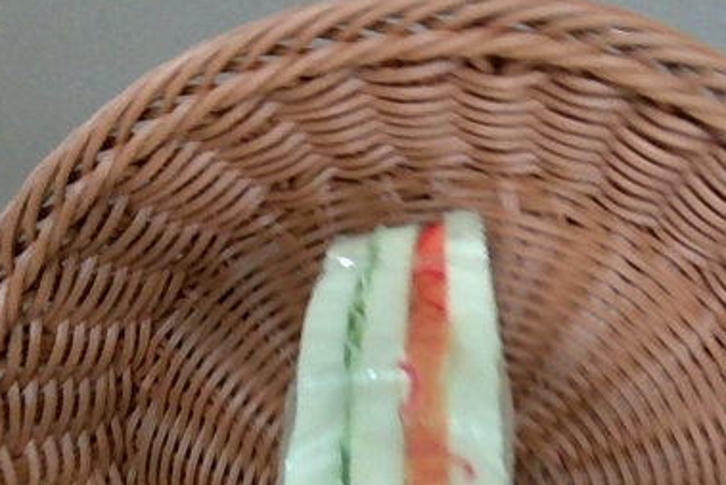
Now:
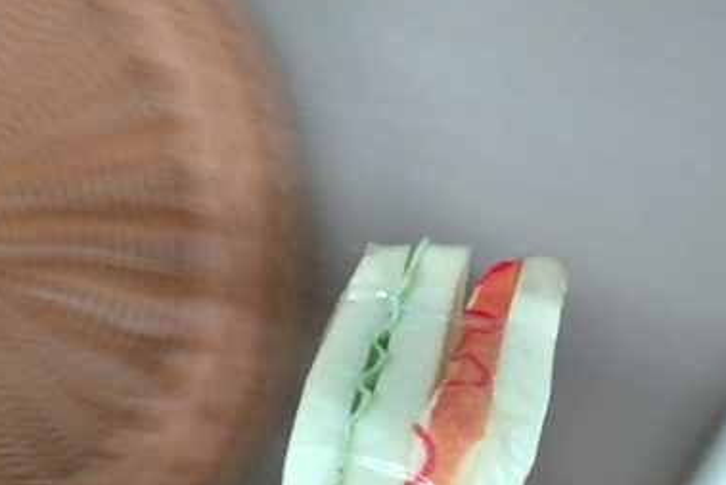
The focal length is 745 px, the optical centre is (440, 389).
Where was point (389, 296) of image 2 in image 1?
moved
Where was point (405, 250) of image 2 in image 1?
moved
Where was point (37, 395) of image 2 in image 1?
out of view
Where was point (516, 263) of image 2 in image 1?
moved
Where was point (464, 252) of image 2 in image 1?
moved
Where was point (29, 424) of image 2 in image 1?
out of view
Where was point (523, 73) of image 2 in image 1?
out of view
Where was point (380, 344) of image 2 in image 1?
moved
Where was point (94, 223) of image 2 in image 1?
out of view
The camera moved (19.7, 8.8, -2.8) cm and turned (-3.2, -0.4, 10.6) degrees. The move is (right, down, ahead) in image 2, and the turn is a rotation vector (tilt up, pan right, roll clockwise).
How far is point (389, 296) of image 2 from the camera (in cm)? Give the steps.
Same point in image 1: it moved, so can't triangulate
Estimated depth ≈ 14.3 cm
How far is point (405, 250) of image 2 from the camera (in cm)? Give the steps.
Same point in image 1: it moved, so can't triangulate
Estimated depth ≈ 14.9 cm
